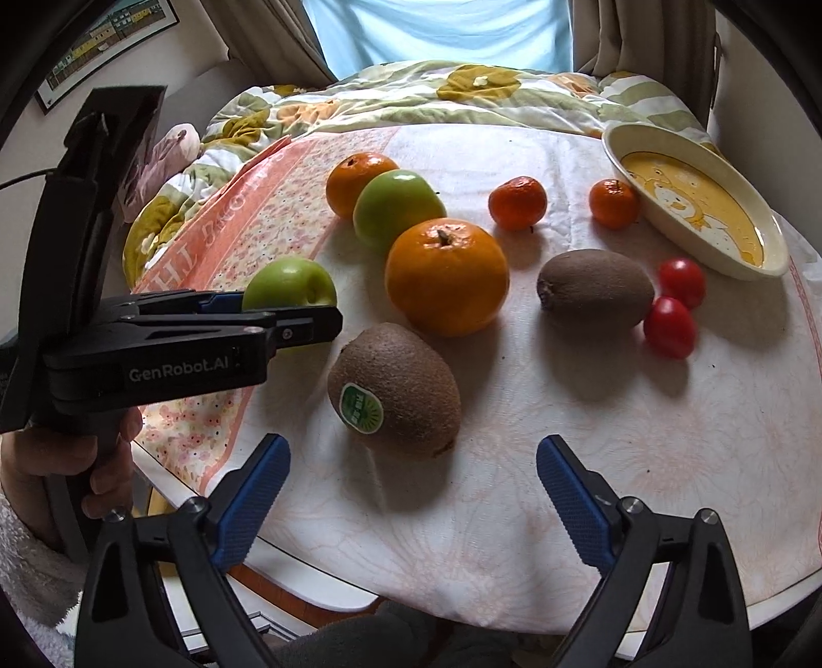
Query: Determine the 3D coordinates of the kiwi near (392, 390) in the camera frame, defined as x right, y down, z forward, and express them in cm.
Result: (-0.7, 1.5, 11.7)
Query: Taking the camera as the origin, where is the green sticker? Express it as x, y, z in cm along x right, y down, z forward.
Result: (-1.9, 2.2, 11.8)
